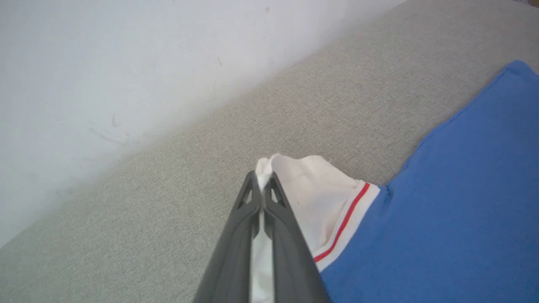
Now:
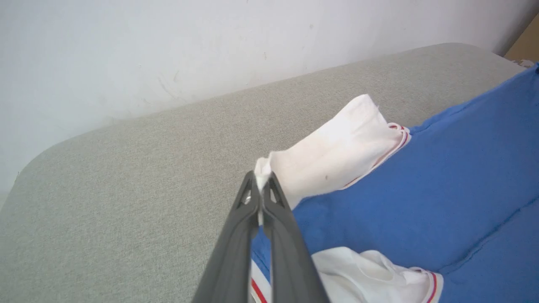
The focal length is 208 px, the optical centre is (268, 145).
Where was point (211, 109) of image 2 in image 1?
[168, 166]
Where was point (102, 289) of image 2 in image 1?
out of view
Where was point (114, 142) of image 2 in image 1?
[54, 251]
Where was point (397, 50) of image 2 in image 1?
[373, 11]
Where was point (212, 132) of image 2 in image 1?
[176, 208]
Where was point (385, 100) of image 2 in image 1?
[392, 99]
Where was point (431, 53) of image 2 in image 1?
[423, 11]
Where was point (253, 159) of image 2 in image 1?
hidden
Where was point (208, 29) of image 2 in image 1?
[132, 52]
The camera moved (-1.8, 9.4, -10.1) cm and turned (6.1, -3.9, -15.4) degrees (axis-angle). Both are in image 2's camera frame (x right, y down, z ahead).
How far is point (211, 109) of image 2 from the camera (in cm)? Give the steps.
Same point in image 1: (168, 166)
Lens distortion: small
Without the rotation = (168, 166) rotated by (-6.1, 3.9, 15.4) degrees = (179, 162)
Shift in y = 162 - 109 = 53 px
Pixels from centre = 162 - 145 = 17 px
Depth = (focal length * move down - pixels from centre * move ahead) / shift = (208 * 9.4 - 17 * (-10.1)) / 53 = (1955.2 - (-171.7)) / 53 = 2126.9 / 53 = 40.1 cm
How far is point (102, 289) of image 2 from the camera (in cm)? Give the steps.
Same point in image 1: out of view, so can't triangulate
Estimated depth ≈ 20.9 cm
